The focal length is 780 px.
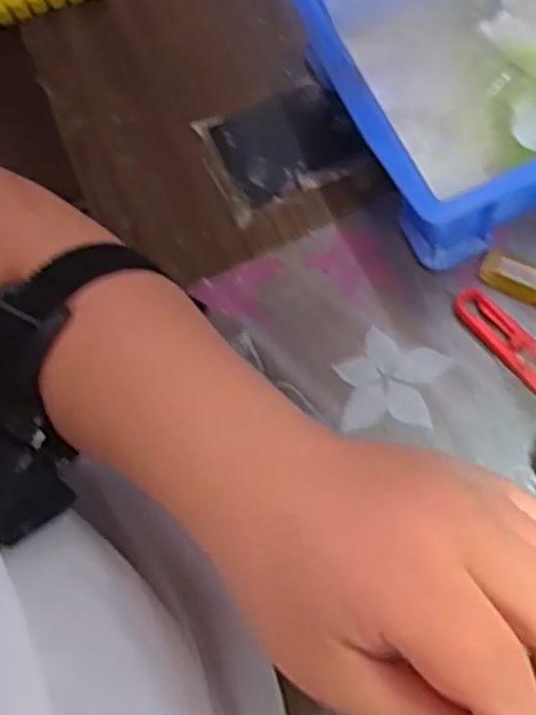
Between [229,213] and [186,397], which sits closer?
[186,397]

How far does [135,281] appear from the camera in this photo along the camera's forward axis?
0.320m

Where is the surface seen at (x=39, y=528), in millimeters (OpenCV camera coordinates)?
(-83, 62, 316)

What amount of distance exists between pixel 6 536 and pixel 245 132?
0.834ft

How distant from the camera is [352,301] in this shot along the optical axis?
0.430 meters

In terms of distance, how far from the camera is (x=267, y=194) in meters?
0.456

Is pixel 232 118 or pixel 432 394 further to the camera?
pixel 232 118

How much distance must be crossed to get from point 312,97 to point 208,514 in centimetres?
29.6

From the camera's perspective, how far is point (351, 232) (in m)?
0.437

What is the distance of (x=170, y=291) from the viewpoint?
1.057ft

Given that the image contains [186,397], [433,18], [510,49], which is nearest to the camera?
[186,397]

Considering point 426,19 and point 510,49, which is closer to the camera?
point 510,49

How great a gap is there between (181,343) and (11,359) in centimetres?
6.4

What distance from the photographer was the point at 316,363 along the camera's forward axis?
0.415m

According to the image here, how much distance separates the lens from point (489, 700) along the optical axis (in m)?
0.197

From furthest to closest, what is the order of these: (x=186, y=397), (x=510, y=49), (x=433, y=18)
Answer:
(x=433, y=18) > (x=510, y=49) > (x=186, y=397)

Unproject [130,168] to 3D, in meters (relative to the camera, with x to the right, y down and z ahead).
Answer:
(-0.079, -0.113, 0.473)

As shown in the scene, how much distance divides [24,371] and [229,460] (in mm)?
91

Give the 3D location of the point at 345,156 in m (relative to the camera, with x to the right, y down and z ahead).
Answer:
(0.047, -0.120, 0.457)

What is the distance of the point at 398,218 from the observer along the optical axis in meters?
0.432

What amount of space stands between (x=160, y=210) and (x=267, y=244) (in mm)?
68

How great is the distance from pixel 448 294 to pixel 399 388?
2.38 inches

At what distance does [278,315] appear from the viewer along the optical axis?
16.98 inches
